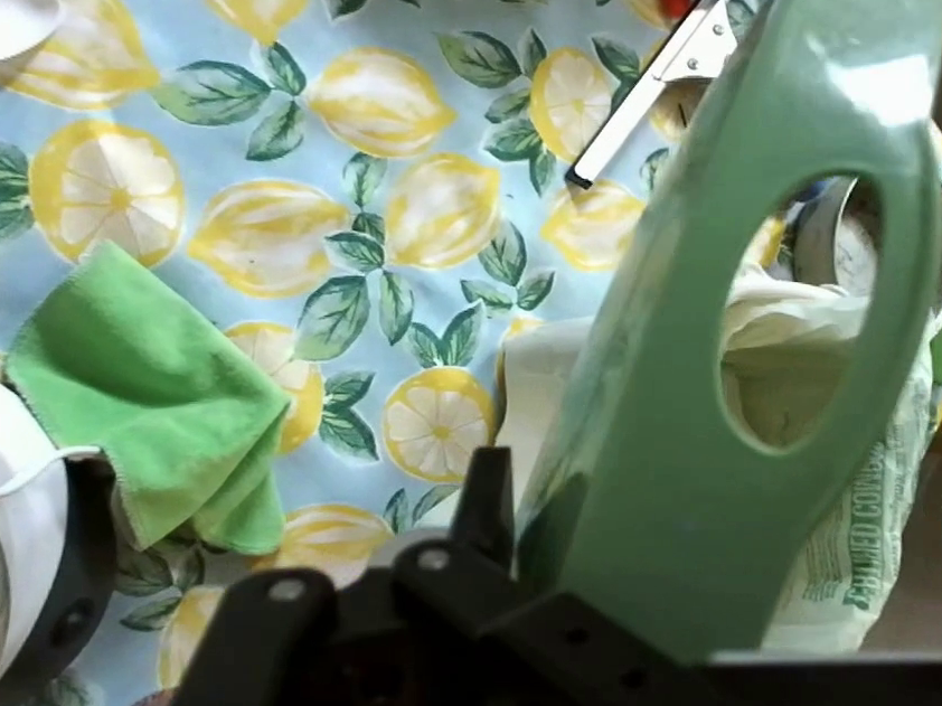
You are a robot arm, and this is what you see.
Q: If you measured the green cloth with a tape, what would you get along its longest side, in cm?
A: 16.9
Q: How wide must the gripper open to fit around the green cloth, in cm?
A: 8.8
